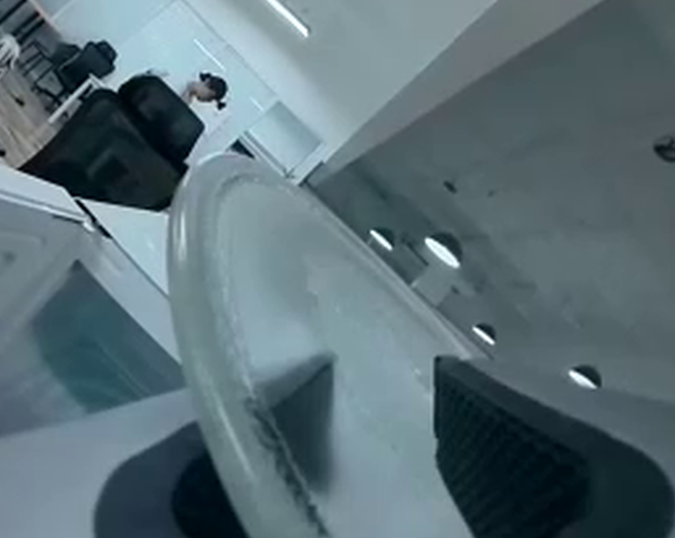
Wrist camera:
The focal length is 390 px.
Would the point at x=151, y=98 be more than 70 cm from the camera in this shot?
yes
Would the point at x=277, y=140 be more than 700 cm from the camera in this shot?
no
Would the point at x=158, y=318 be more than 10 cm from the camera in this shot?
yes
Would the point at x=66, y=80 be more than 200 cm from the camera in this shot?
yes
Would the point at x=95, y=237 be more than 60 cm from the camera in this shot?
no
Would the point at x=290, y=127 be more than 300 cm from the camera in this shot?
yes
